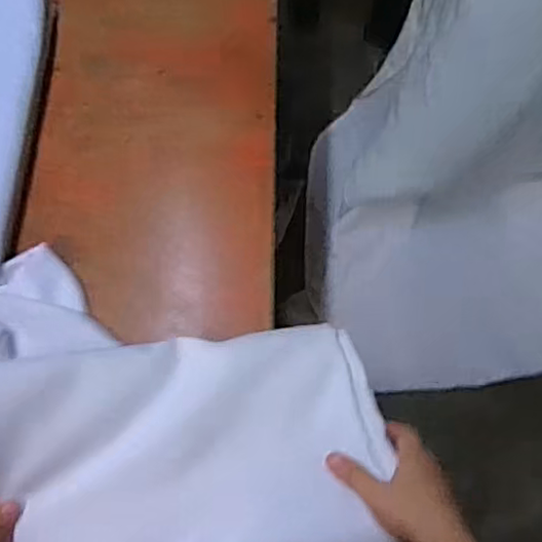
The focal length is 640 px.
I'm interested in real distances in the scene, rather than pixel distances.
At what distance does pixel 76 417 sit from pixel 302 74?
1.600 metres

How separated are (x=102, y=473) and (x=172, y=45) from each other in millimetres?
515

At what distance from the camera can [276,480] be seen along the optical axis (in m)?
0.515

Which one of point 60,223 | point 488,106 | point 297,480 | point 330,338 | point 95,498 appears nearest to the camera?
point 95,498

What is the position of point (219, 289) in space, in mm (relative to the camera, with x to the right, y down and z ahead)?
(-53, 23, 652)

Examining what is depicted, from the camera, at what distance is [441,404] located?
4.978 ft

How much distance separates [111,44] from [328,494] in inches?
22.16

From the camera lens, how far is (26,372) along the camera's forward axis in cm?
46.0

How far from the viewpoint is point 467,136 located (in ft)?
4.973

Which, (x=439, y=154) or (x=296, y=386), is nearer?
(x=296, y=386)

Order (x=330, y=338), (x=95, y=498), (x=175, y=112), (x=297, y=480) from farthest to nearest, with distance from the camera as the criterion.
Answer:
(x=175, y=112), (x=330, y=338), (x=297, y=480), (x=95, y=498)

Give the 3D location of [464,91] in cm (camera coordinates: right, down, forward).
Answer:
(40.7, -36.1, 148.2)

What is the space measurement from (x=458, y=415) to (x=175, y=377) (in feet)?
3.996

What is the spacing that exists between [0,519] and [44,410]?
8.6cm

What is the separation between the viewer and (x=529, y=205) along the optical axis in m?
1.555

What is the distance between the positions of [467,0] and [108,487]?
1.289m

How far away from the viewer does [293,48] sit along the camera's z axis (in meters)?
1.927

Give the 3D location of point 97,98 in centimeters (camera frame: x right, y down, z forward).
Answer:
(-19.3, -18.3, 74.7)

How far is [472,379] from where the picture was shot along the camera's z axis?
150.9 centimetres

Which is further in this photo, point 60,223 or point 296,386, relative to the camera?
point 60,223

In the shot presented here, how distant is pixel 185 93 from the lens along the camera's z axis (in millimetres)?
759

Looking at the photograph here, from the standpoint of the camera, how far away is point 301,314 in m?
1.506

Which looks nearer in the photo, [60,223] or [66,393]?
[66,393]
